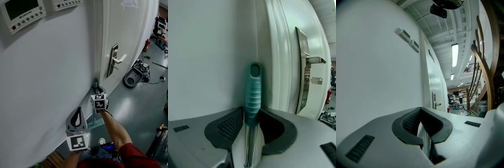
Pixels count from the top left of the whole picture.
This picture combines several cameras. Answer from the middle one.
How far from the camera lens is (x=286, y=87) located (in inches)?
5.72

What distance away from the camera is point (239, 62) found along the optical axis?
0.320 feet

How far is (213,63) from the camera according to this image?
0.08 metres

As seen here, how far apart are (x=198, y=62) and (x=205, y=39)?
0.117 ft

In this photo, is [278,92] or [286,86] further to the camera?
[286,86]

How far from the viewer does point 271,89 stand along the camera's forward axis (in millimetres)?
98

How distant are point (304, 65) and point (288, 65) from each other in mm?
98

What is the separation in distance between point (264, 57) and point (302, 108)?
0.29 m

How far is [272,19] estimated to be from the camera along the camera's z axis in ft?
0.25

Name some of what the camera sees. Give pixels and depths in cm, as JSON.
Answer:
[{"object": "handle", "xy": [252, 90], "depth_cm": 10.2}]

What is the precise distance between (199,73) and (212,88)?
0.03 m

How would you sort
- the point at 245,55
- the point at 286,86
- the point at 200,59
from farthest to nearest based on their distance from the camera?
the point at 286,86 > the point at 245,55 > the point at 200,59

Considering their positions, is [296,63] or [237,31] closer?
[237,31]

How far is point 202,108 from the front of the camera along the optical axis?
0.08m

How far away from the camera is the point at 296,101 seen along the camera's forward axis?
8.16 inches

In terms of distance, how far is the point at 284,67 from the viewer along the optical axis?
5.04 inches

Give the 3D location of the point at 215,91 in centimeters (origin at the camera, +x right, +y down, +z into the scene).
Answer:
(-5.5, 1.2, 9.0)

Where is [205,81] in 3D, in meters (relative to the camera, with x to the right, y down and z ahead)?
(-0.068, -0.002, 0.081)
